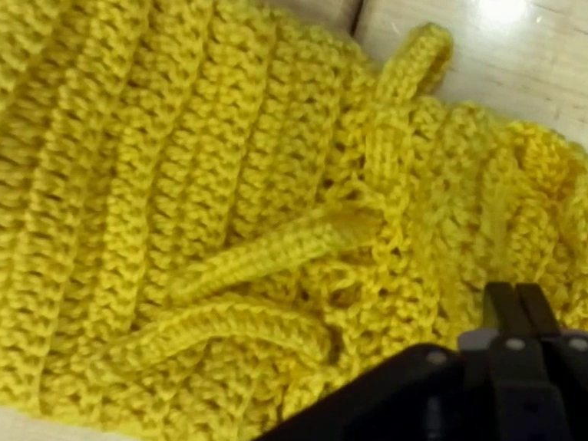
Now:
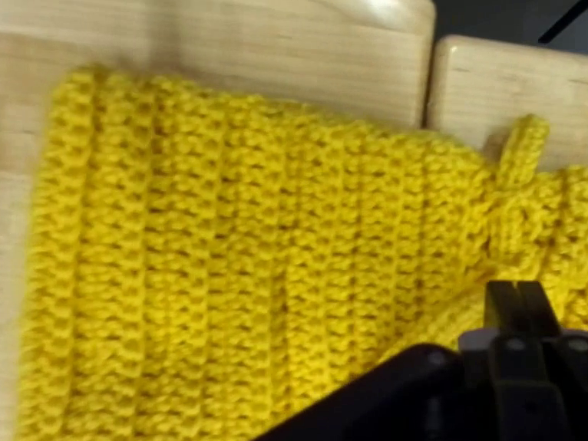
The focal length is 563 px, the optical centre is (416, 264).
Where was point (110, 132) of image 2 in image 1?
out of view
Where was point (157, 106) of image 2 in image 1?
out of view
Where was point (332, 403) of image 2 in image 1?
on the gripper
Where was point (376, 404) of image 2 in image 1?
on the gripper
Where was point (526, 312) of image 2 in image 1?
on the gripper
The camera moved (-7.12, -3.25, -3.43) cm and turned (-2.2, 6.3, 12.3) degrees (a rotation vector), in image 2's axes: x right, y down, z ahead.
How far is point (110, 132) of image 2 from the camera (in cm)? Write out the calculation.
Match in image 1: out of view, so can't triangulate
Depth ≈ 20.0 cm
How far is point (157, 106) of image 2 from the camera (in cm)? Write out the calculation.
Match in image 1: out of view, so can't triangulate
Depth ≈ 20.4 cm
